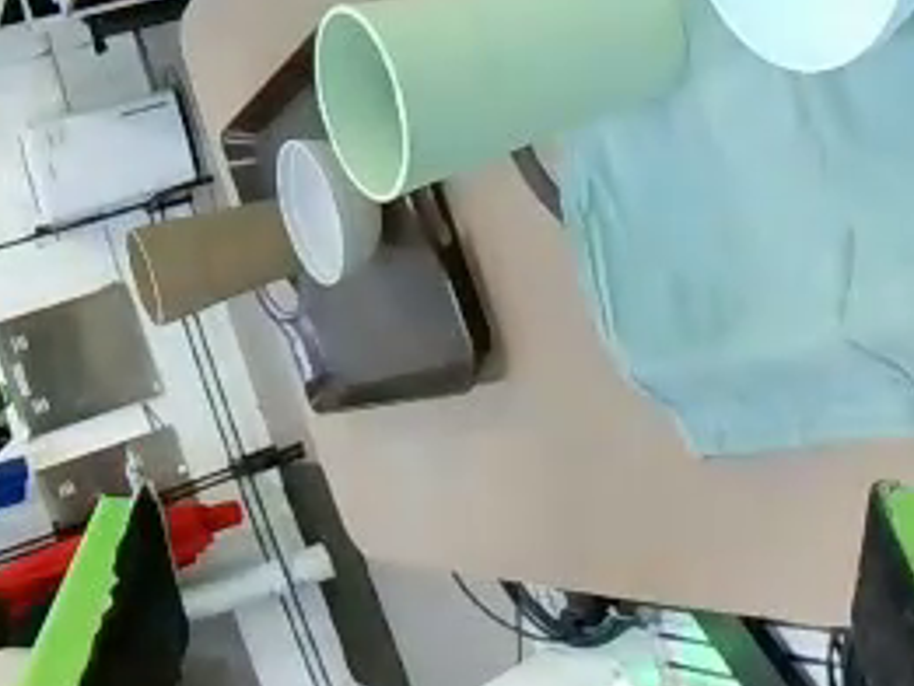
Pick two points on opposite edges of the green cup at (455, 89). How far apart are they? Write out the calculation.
Actual size ≈ 17.5 cm
Opposite edges: (318, 110), (686, 54)
Apparent size = √((686 − 318)² + (110 − 54)²) = 372 px
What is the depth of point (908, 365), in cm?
52.5
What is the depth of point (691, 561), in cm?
73.2
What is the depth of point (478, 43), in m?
0.531
